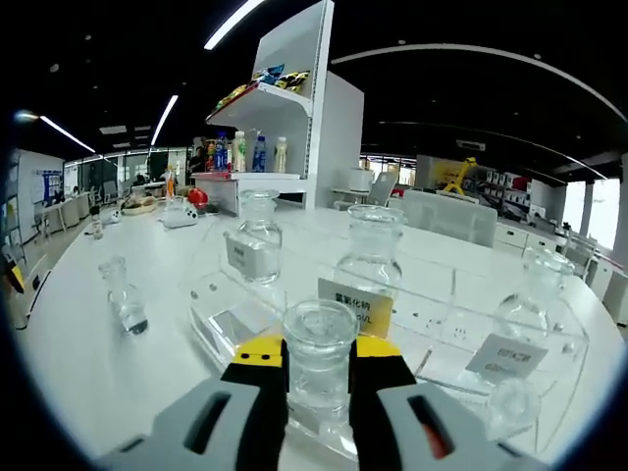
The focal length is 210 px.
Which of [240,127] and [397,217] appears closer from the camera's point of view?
[397,217]

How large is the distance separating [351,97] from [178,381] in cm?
363.5

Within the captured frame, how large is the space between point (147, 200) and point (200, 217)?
43.3 centimetres

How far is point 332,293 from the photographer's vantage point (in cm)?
12.6

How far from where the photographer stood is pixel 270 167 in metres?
1.013

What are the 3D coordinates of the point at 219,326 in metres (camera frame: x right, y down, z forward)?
(-0.089, 0.078, 0.150)

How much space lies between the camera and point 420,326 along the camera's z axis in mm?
104

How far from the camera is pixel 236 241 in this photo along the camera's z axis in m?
0.184

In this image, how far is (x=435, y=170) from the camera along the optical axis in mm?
4732

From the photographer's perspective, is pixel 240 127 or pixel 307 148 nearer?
pixel 307 148

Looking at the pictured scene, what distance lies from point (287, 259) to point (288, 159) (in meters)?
0.876

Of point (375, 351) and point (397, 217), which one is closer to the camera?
point (375, 351)

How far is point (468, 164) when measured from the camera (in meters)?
1.713

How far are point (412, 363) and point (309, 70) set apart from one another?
1.137 m

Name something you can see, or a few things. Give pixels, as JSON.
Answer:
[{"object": "clear glass reagent bottle", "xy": [319, 358]}, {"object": "transparent acrylic reagent rack", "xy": [446, 319]}]

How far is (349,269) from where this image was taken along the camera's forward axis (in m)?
0.127

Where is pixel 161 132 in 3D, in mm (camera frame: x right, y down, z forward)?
(-4926, -3169, 4297)

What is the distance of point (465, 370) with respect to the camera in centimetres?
7.8
